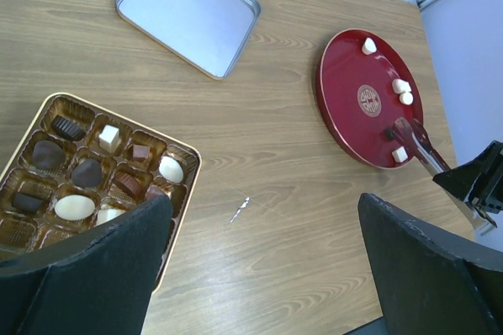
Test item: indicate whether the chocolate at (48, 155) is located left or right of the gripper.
Left.

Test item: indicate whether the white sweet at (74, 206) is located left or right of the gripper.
Left.

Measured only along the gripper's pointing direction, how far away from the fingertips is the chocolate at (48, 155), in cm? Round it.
Approximately 15 centimeters.

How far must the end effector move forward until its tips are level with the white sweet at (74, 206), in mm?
Approximately 111 millimeters.

